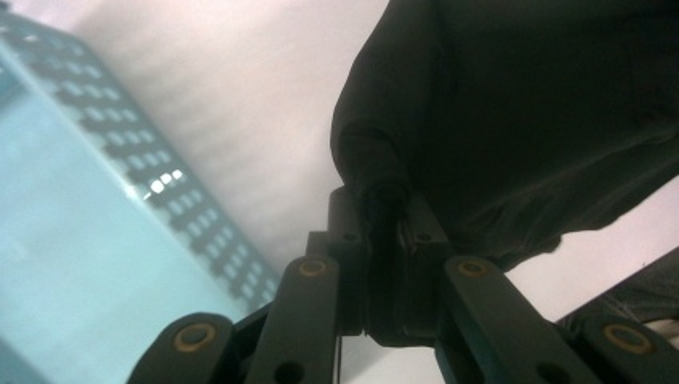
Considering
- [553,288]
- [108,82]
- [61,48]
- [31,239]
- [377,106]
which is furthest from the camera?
[553,288]

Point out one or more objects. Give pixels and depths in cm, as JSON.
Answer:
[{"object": "basket", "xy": [72, 240], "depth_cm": 23.8}, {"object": "black cloth", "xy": [495, 112], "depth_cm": 20.8}]

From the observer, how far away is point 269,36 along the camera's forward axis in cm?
21.8

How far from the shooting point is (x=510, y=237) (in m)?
0.234

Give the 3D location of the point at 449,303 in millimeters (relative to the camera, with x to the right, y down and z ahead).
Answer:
(22, 22, 68)

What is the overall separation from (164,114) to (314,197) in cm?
11.2

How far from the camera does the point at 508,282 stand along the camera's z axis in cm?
6.7

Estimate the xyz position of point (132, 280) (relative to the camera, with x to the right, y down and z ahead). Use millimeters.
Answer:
(-148, 63, 247)

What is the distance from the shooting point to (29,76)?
139 millimetres

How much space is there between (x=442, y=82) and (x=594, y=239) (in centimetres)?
17.5

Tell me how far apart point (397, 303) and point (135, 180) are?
136 millimetres

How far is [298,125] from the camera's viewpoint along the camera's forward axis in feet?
0.758

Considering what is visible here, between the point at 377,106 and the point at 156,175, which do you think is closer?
the point at 377,106

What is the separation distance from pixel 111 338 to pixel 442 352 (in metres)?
0.275

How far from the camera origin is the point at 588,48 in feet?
0.722

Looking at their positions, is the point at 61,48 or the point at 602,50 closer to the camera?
the point at 61,48

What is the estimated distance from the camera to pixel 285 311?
60 millimetres

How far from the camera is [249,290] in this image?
195 mm
